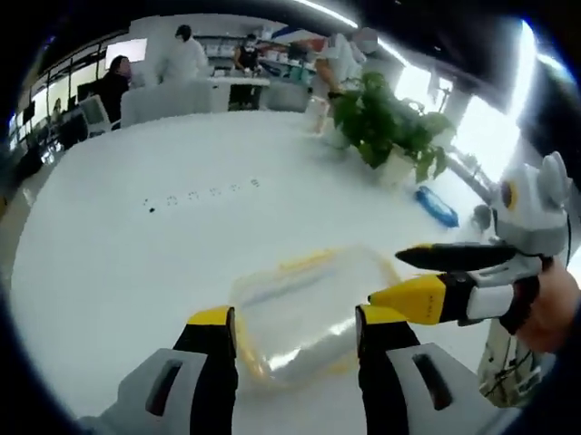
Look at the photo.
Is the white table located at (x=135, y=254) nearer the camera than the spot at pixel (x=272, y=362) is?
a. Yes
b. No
b. No
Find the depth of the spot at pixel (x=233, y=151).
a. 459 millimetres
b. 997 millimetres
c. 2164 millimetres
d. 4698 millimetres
a. 459 millimetres
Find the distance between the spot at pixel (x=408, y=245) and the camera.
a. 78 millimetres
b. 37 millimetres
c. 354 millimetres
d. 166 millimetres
c. 354 millimetres
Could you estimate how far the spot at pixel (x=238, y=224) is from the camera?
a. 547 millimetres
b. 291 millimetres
b. 291 millimetres
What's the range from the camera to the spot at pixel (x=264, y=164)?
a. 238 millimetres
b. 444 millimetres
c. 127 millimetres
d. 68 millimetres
b. 444 millimetres
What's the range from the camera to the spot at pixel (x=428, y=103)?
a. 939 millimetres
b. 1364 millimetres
b. 1364 millimetres
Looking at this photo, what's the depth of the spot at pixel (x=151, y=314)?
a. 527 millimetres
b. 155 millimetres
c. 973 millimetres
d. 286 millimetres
b. 155 millimetres
